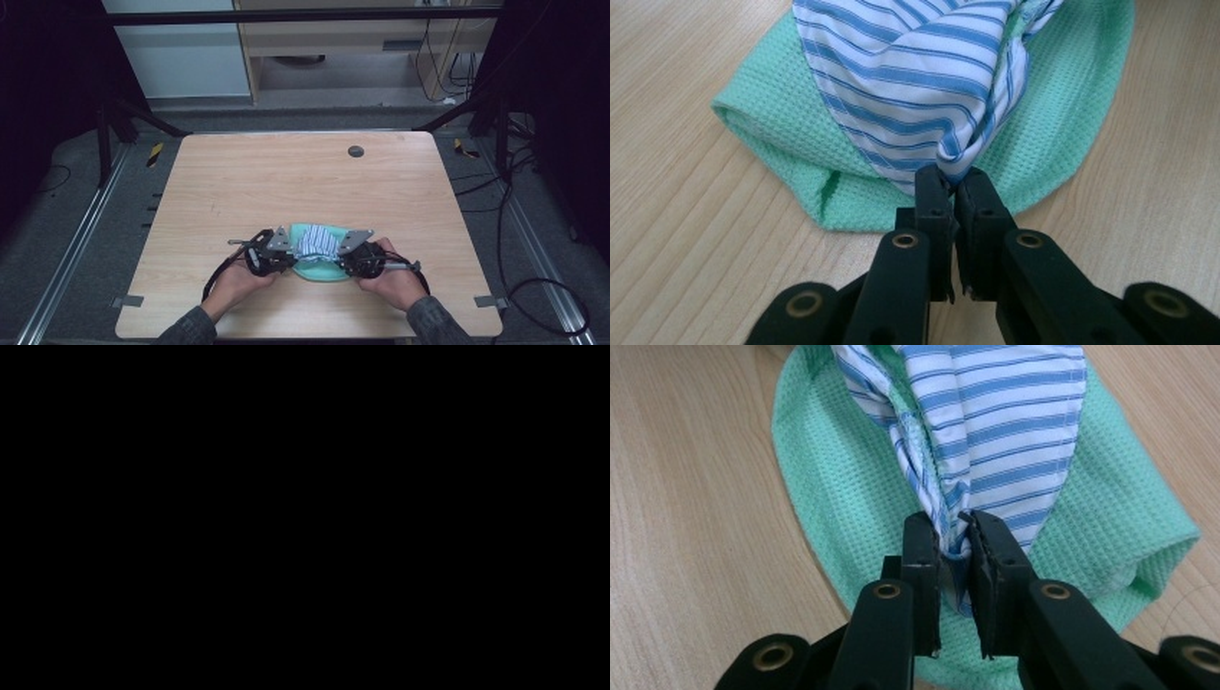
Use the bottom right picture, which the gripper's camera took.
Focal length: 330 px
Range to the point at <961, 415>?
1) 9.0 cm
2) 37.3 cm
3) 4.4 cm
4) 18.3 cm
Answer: 1)
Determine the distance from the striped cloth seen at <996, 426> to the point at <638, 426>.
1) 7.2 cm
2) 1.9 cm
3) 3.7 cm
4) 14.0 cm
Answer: 4)
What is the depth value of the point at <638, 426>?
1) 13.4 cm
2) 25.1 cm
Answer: 1)
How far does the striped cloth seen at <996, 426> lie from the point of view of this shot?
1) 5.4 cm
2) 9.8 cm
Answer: 2)
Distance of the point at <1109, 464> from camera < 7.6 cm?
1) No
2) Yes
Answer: 1)
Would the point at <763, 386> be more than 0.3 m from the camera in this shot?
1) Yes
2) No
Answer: 2)
